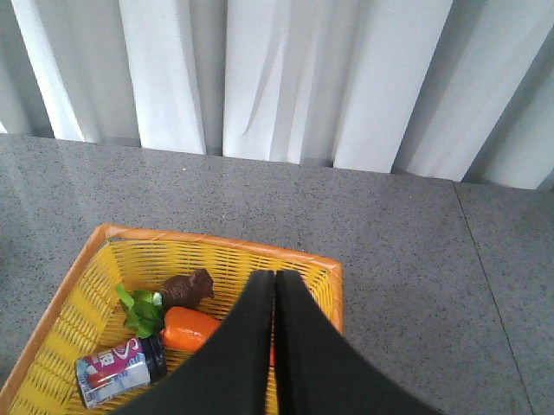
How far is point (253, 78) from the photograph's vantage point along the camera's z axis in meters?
0.58

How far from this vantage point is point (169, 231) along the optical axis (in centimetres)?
49.9

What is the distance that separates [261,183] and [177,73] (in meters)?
0.20

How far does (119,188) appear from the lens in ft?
2.06

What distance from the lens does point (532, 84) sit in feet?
2.01

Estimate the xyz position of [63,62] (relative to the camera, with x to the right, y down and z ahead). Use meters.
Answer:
(-0.282, -0.181, 0.576)

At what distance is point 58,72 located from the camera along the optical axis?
582mm

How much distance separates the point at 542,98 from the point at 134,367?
24.96 inches

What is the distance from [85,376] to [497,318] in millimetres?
480

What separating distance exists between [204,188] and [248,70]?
186 millimetres

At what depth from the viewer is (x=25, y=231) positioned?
56.2 cm

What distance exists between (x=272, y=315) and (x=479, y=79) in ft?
1.91

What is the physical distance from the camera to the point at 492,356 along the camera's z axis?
0.51m

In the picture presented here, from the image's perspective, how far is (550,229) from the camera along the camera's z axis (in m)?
0.66

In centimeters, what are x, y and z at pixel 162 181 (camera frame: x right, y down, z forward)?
(-16.9, -2.3, 64.4)

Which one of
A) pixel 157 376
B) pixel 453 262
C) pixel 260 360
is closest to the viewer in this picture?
pixel 260 360

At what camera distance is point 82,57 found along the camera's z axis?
0.59 meters

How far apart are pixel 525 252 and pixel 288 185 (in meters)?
0.36

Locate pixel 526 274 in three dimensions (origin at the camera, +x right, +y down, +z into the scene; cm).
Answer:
(35.0, 10.7, 59.7)

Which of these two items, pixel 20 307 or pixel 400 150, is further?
pixel 400 150

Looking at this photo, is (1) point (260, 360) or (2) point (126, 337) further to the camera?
(2) point (126, 337)

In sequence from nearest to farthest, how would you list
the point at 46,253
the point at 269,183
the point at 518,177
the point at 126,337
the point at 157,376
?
the point at 157,376
the point at 126,337
the point at 46,253
the point at 269,183
the point at 518,177

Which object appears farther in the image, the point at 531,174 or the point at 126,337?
the point at 531,174
